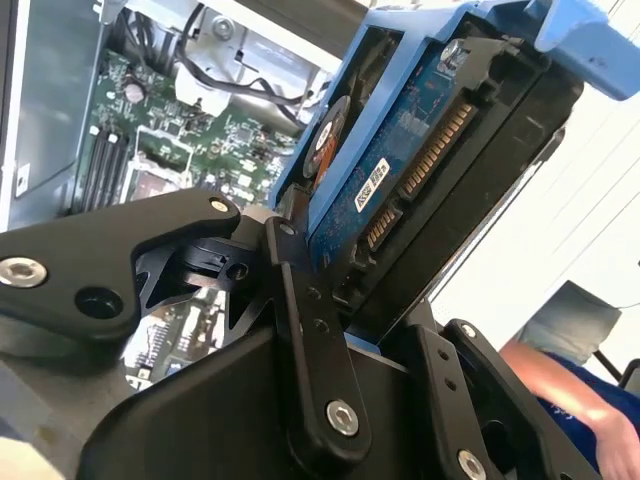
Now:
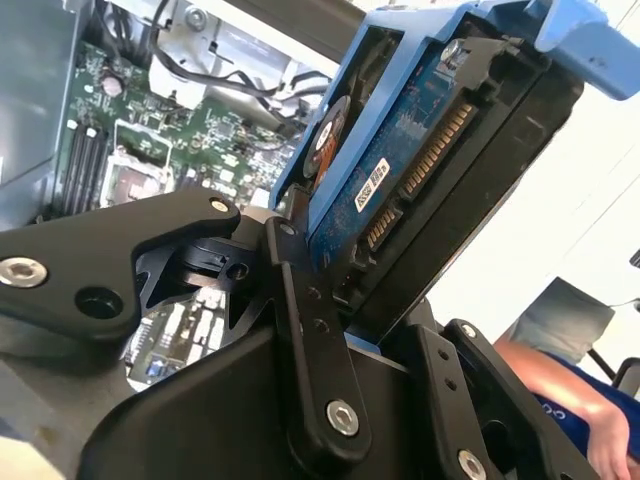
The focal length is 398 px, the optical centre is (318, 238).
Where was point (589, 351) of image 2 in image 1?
[595, 352]
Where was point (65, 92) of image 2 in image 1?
[88, 99]
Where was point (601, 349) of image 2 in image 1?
[607, 350]
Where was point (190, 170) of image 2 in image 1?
[209, 175]
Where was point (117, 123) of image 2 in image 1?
[139, 129]
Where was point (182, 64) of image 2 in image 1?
[208, 72]
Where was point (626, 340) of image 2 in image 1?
[632, 341]
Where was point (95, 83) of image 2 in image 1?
[117, 90]
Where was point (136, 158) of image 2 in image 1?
[156, 163]
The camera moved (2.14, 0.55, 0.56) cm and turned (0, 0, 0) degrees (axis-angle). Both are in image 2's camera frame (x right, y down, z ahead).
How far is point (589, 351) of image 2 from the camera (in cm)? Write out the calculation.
Same point in image 1: (595, 352)
Lens distortion: small
Without the rotation = (595, 352) rotated by (0, 0, 0) degrees = (595, 352)
Parallax in x = 595 − 589 = 6 px, too small to triangulate
Estimated depth ≈ 119.5 cm
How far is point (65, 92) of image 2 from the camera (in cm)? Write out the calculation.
Same point in image 1: (88, 99)
Lens distortion: small
Without the rotation = (88, 99) rotated by (0, 0, 0) degrees = (88, 99)
Parallax in x = 88 − 65 = 23 px
Pixels from centre = 88 − 318 = -230 px
Depth = (focal length × move right − pixels from centre × move ahead) / parallax = (398 × 2.14 − (-230) × 0.56) / 23 = (851.72 − (-128.8)) / 23 = 980.52 / 23 = 42.6 cm
